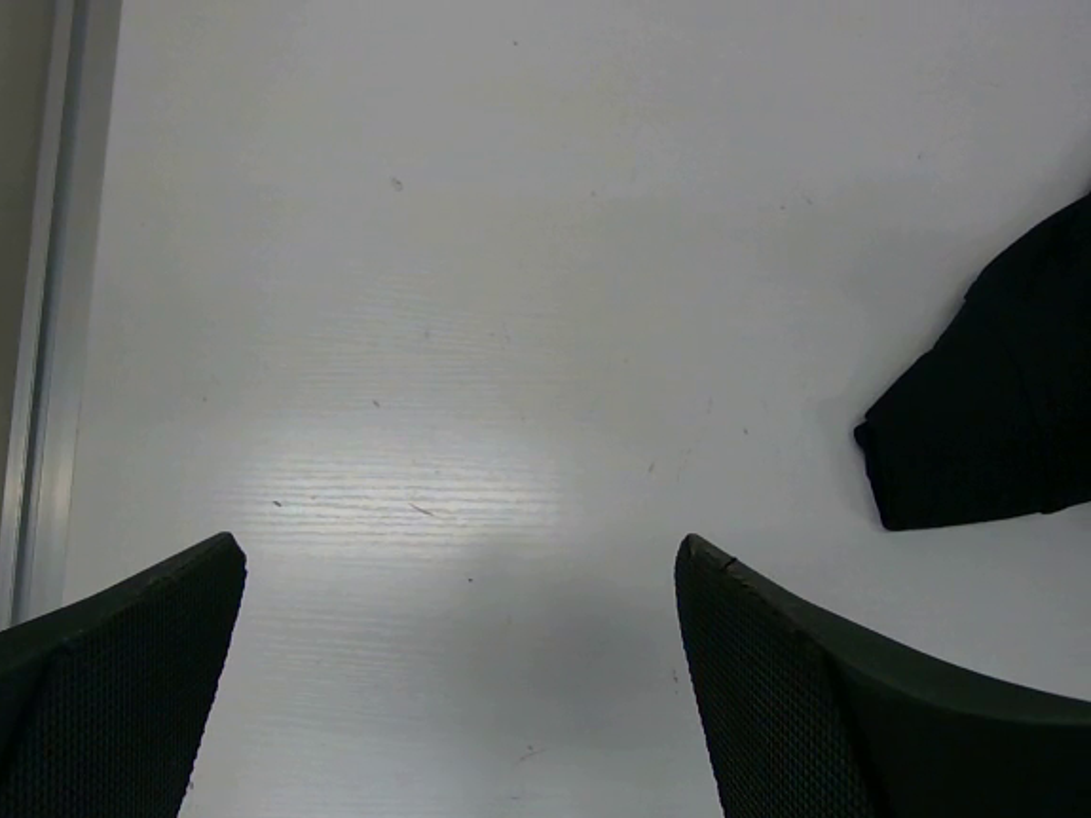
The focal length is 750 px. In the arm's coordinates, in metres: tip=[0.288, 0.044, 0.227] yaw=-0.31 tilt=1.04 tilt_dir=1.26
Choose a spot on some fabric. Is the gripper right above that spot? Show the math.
Fabric: pixel (980, 437)
Going straight down, the gripper lands at: (471, 566)
Offset right in the picture: about 0.252 m
Offset up in the picture: about 0.065 m
Picture right, in the arm's axes = (cos(yaw), sin(yaw)) = (cos(-0.31), sin(-0.31)) = (0.952, -0.305)
Picture up, in the arm's axes = (-sin(yaw), cos(yaw)) = (0.305, 0.952)
Move = offset right * picture right + offset up * picture up = 0.252 * (0.952, -0.305) + 0.065 * (0.305, 0.952) = (0.260, -0.015) m
Goal = tip + move = (0.288, 0.044) + (0.260, -0.015) = (0.548, 0.029) m
Length of the move = sqrt(0.260^2 + (-0.015)^2) = 0.260 m
Lined up (within 0.02 m)? 0.260 >= 0.02, so no
